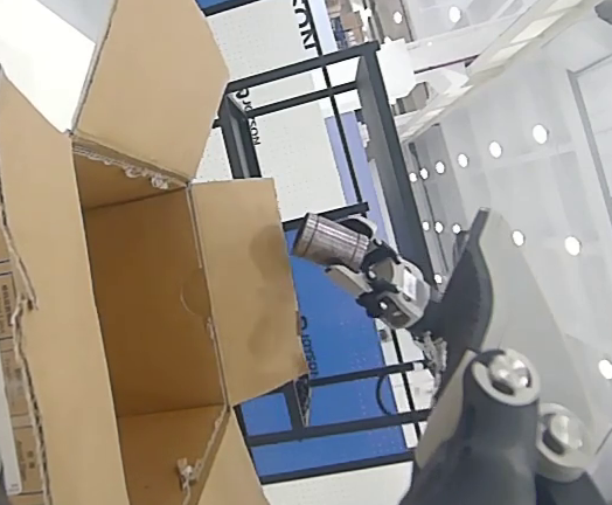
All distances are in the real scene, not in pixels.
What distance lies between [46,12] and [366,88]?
782 millimetres

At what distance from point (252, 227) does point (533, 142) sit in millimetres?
6063

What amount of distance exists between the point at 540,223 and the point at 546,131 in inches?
37.53

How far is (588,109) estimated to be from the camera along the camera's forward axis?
546.6cm

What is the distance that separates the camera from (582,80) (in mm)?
5415

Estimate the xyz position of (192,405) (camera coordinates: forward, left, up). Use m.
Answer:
(0.568, 0.114, -0.153)

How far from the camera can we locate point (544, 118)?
19.310 ft

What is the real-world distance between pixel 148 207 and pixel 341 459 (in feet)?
9.918

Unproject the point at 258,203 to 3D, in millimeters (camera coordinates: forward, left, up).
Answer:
(635, 53, 54)

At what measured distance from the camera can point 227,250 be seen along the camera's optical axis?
1.917 feet

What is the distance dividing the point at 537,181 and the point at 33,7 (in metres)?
6.189

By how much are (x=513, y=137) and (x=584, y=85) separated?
997 millimetres

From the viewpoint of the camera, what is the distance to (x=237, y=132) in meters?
1.322

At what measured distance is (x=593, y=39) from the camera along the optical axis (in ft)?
16.963

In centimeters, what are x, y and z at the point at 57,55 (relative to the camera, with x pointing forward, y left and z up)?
(63.5, 30.5, 24.3)

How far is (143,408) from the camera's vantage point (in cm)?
56.6

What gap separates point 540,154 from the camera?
6055 mm

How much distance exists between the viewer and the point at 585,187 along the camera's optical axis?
564.5cm
